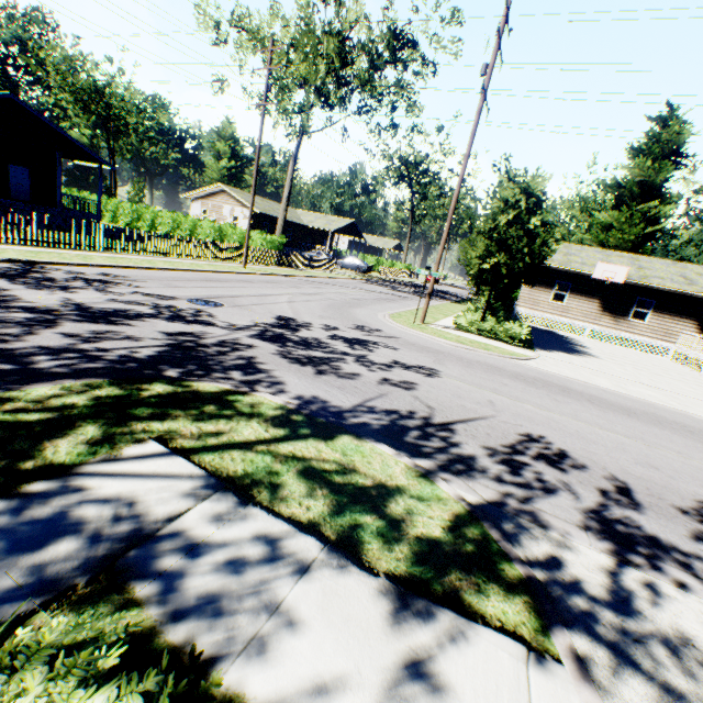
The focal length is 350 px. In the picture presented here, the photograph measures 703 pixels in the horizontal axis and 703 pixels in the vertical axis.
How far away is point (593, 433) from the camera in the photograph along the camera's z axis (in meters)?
7.30

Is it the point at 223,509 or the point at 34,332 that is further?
the point at 34,332

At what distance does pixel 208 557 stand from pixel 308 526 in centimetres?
86

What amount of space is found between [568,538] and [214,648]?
12.2 ft

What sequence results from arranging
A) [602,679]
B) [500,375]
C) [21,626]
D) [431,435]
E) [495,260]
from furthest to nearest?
[495,260], [500,375], [431,435], [602,679], [21,626]

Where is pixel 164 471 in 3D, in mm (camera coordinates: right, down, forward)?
(-1851, 1189, 3475)

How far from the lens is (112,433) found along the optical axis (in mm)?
3871

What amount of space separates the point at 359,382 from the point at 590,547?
4468 millimetres

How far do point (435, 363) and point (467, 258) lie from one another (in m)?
7.73

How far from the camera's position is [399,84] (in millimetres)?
24953

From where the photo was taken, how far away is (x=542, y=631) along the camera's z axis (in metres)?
2.70

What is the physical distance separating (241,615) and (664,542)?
489 cm

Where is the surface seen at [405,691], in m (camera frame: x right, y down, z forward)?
(0.33, 2.06, 2.13)

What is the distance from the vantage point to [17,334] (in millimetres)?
5961

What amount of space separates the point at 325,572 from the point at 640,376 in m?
17.9

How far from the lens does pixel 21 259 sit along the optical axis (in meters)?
11.0

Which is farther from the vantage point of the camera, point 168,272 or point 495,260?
point 168,272

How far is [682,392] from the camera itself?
1373 cm

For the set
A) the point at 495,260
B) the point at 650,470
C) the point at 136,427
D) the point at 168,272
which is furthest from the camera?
the point at 168,272

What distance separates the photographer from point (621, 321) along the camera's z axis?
79.9ft

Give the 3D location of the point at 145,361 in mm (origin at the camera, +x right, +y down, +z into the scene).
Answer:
(-3511, 178, 5992)

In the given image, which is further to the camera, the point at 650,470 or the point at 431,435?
the point at 650,470

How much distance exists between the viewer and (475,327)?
629 inches
